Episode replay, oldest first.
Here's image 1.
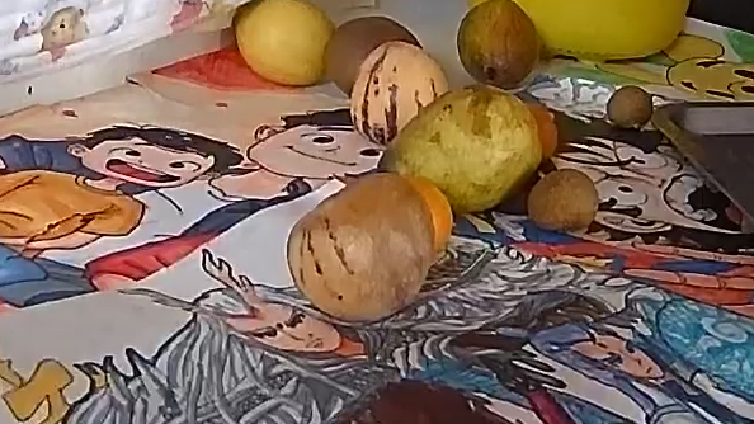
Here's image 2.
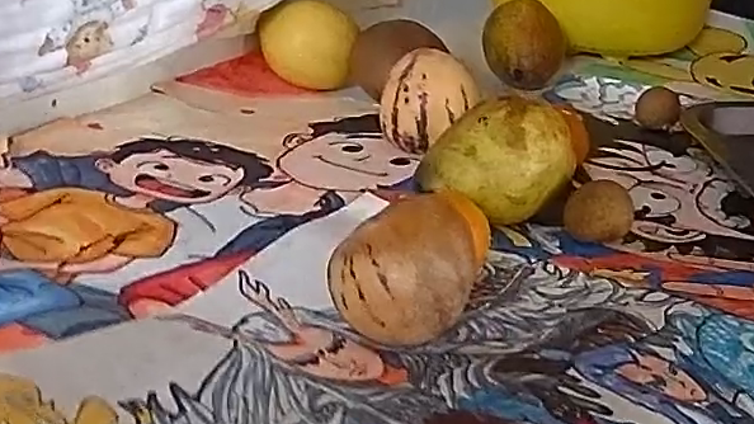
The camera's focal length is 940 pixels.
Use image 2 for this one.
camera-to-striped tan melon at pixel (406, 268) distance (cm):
27.6
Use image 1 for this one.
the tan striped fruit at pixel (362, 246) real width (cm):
4.8
